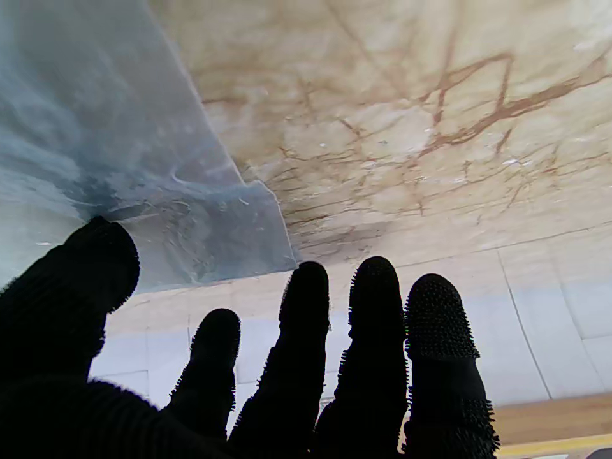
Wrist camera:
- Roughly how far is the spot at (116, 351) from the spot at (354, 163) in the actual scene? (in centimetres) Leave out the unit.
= 39.3
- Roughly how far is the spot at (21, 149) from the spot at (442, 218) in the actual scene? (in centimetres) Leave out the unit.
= 13.9
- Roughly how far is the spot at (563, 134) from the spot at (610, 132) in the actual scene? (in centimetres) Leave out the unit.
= 1.5
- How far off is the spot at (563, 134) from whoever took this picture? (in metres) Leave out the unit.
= 0.097
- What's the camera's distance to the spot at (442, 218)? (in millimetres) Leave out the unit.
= 146
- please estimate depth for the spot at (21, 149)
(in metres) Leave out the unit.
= 0.067
